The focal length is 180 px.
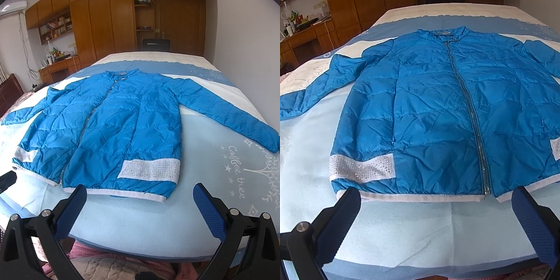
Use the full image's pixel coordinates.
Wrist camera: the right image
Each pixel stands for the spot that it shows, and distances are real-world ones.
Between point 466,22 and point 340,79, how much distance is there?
585 mm

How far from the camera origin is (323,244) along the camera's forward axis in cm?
6.3

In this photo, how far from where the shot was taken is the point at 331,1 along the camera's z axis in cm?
156.0

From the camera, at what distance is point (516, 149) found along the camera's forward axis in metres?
0.230

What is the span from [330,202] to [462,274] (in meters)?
0.218

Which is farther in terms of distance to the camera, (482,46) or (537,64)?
(482,46)

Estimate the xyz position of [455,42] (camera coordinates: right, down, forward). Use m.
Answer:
(0.102, -0.291, 0.486)

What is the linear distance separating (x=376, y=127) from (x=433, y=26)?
1.851ft

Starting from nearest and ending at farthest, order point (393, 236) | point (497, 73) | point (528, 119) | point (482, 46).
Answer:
point (393, 236), point (528, 119), point (497, 73), point (482, 46)

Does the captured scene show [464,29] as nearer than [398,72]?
No

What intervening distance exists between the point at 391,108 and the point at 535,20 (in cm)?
102.4

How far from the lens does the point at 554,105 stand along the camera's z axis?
0.265 m

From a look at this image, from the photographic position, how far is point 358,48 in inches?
22.28

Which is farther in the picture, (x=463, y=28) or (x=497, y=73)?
(x=463, y=28)

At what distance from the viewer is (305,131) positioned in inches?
14.33

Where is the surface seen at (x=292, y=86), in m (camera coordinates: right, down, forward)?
(-0.468, -0.190, 0.525)

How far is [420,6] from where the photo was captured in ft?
3.306

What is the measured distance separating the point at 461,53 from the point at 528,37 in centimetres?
32.8

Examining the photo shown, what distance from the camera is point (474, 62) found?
38.4 cm

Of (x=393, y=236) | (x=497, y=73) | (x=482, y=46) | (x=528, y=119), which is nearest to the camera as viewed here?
(x=393, y=236)

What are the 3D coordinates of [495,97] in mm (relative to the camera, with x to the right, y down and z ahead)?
(127, -73, 288)

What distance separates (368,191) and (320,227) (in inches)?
6.16

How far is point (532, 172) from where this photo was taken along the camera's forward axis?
20.4 cm
